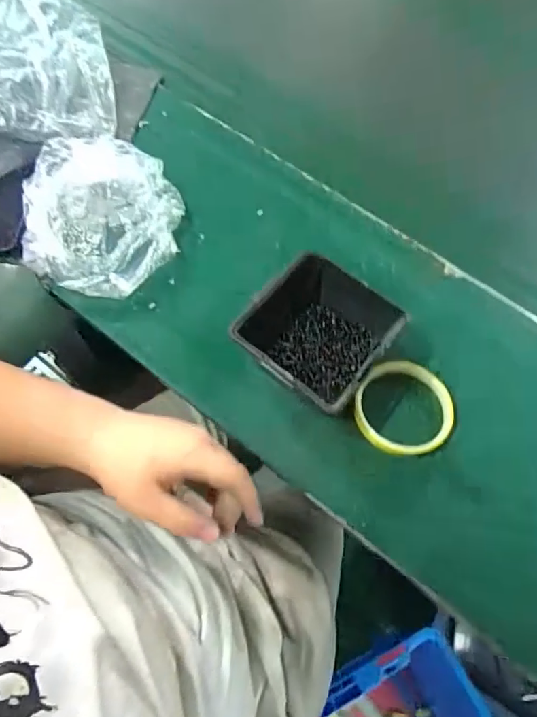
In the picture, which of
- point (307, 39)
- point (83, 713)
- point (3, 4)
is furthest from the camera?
point (307, 39)

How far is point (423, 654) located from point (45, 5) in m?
1.239

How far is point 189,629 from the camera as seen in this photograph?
402 mm

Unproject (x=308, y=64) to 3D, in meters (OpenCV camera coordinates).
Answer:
(0.115, -0.833, 1.471)

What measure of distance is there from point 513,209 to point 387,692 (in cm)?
96.5

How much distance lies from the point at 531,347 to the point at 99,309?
17.04 inches

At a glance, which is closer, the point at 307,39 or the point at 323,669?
the point at 323,669

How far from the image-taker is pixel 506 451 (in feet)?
1.597

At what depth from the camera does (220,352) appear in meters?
0.496

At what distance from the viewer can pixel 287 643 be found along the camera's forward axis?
1.551 feet

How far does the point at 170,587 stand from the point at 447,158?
0.786m

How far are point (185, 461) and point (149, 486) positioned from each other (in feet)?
0.101

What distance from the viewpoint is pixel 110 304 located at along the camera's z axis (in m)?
0.523

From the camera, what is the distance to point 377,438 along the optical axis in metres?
0.464

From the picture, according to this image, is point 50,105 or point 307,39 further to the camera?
point 307,39

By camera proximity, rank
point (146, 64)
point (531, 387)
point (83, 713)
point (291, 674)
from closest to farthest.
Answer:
point (83, 713) < point (291, 674) < point (531, 387) < point (146, 64)

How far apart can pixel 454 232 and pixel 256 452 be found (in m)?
0.683

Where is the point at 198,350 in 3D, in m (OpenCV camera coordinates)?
(-0.067, -0.008, 0.500)

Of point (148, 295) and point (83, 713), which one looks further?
point (148, 295)

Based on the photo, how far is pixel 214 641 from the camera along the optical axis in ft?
1.348

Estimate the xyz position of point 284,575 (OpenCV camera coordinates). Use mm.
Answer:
(17, 232, 555)

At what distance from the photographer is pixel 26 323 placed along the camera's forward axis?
526mm

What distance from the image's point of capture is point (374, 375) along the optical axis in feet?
1.616
